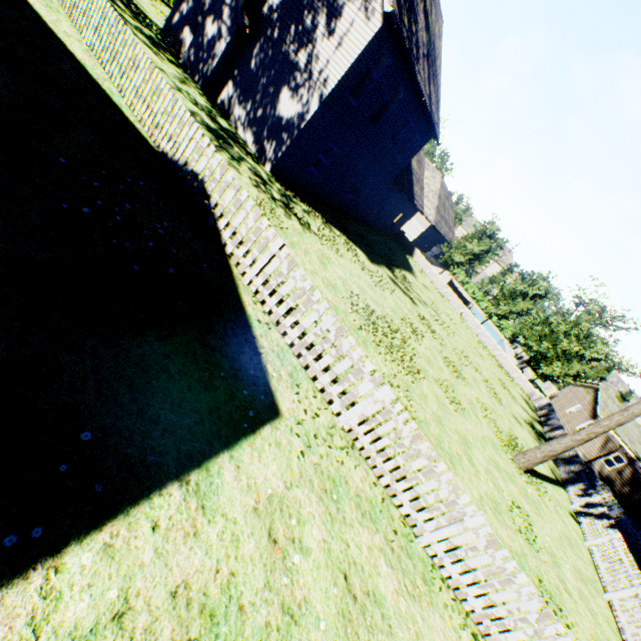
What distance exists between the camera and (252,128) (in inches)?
559

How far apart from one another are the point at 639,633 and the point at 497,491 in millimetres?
5428

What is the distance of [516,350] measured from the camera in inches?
1998

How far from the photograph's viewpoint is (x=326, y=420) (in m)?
6.02

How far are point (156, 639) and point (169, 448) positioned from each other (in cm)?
160

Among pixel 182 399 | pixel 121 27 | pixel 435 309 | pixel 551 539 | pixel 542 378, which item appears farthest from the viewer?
pixel 542 378

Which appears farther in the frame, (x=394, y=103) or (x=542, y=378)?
(x=542, y=378)

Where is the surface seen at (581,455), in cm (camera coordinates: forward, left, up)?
(3022, -2460, -1270)

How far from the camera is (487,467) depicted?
1052 centimetres

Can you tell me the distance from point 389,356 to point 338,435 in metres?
4.97

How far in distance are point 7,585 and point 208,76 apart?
58.5ft

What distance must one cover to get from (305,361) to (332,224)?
37.8ft

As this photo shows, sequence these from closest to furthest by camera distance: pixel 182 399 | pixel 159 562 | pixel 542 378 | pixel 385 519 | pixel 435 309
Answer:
pixel 159 562, pixel 182 399, pixel 385 519, pixel 435 309, pixel 542 378

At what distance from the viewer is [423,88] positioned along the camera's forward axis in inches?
609

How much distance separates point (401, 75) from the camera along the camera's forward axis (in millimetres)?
13953

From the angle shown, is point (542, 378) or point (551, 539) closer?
point (551, 539)

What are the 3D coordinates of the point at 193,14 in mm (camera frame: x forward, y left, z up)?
(15180, 6001, 14492)

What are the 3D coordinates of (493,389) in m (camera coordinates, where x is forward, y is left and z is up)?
(19.45, -10.49, -4.16)

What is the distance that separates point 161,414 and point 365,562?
3.55 meters

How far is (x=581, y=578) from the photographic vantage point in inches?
405

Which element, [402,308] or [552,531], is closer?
[552,531]

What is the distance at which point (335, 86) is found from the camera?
486 inches

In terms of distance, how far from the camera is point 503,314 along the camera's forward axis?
30562mm
